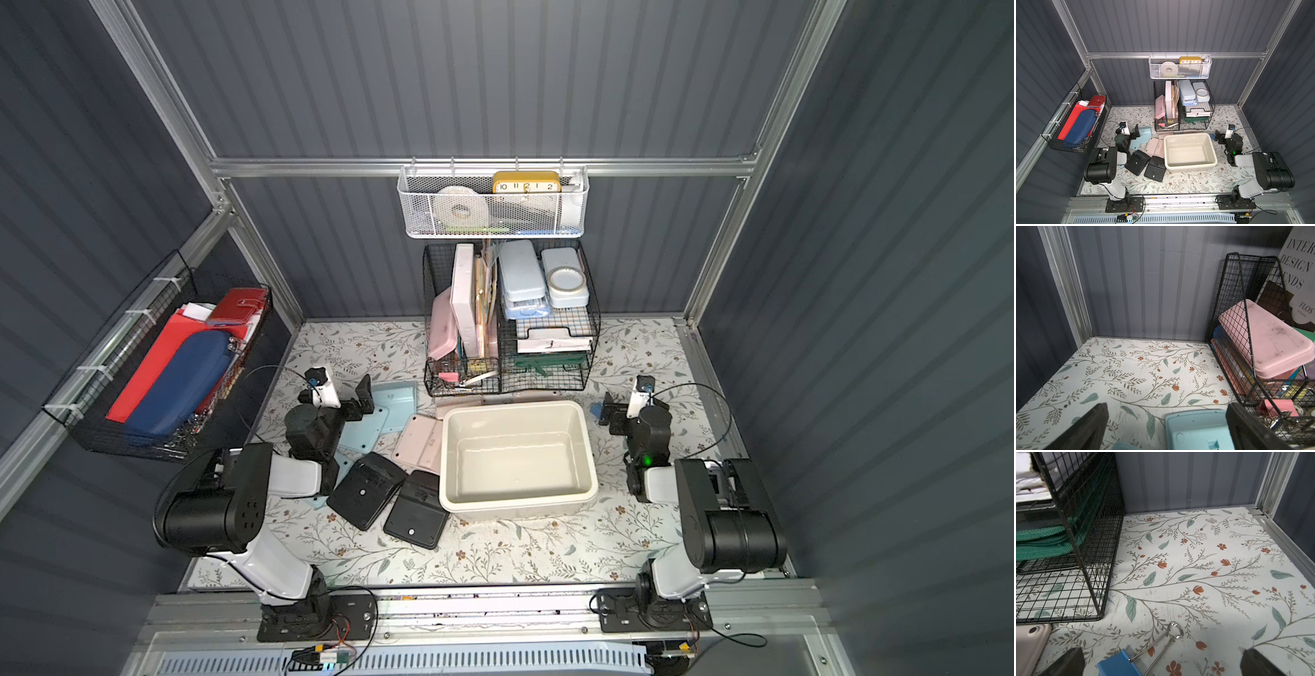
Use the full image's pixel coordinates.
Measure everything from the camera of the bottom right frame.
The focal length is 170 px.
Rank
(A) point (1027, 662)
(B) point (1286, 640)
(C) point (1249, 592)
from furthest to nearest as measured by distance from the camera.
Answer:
(C) point (1249, 592), (B) point (1286, 640), (A) point (1027, 662)

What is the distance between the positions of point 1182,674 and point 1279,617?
0.460ft

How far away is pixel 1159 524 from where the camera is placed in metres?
0.381

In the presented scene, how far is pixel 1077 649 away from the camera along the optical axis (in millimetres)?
91

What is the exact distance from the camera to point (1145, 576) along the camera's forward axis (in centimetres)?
27.3

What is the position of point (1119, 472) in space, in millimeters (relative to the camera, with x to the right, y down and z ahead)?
(-105, -194, 380)

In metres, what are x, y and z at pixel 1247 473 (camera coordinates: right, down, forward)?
(0.192, -0.200, 0.396)

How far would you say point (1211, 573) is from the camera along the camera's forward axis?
27.3 cm

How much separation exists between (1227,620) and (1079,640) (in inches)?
7.22

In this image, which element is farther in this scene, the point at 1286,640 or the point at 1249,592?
the point at 1249,592

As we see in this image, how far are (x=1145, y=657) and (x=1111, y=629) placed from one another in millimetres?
55

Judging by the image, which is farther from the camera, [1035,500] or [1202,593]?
[1202,593]

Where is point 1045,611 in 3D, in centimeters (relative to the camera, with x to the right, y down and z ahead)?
(-16.7, 6.2, 23.2)

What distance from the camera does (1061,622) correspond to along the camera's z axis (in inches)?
8.67

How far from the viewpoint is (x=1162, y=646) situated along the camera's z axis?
19.7 centimetres

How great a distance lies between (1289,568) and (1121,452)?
1.256 ft

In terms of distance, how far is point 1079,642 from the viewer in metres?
0.203

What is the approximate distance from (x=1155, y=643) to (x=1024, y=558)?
163 millimetres

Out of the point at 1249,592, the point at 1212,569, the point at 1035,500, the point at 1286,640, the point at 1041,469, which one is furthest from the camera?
the point at 1212,569

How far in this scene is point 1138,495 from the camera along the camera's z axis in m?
0.417

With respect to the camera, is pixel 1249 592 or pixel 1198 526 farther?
pixel 1198 526

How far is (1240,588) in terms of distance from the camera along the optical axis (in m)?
0.250

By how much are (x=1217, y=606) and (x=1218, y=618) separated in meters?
0.016
